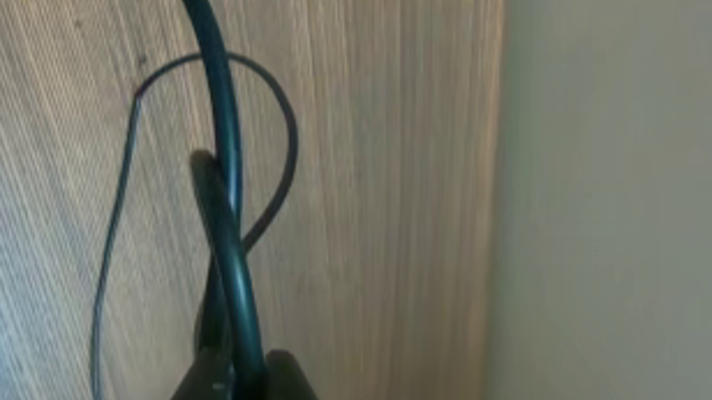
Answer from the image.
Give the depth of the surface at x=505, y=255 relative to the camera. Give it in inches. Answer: 26.0 in
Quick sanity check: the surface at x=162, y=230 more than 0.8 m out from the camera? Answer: no
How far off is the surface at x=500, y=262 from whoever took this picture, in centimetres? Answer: 67.0 cm
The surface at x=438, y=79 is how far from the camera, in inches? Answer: 20.3 in
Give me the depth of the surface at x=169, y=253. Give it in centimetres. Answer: 43.4 cm
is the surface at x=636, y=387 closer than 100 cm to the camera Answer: yes
